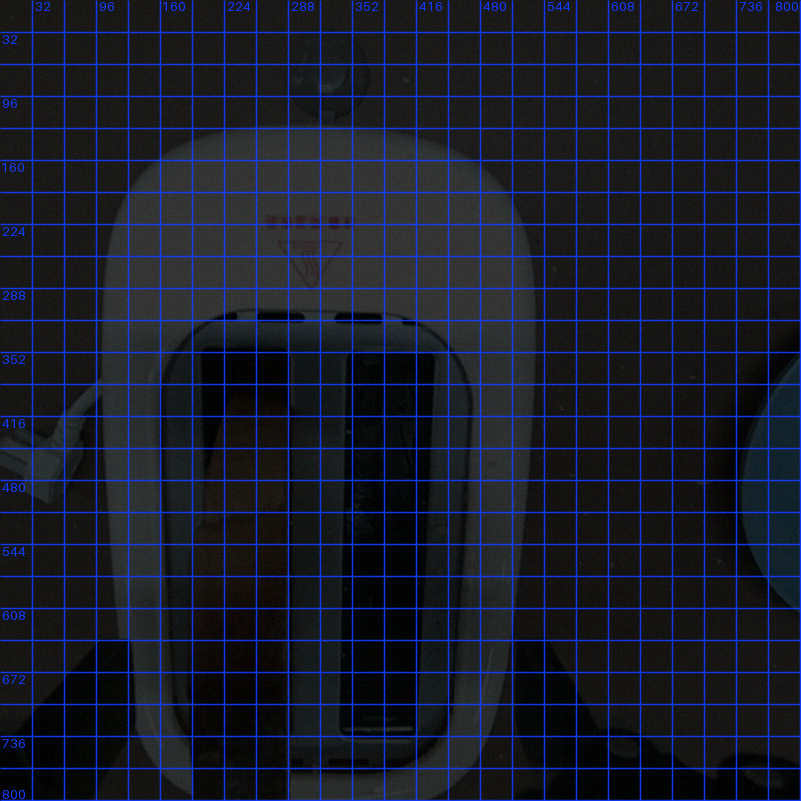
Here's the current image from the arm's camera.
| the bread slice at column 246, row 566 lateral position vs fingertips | 14 millimeters to the left |
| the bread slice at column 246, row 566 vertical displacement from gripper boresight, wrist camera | 34 millimeters up |
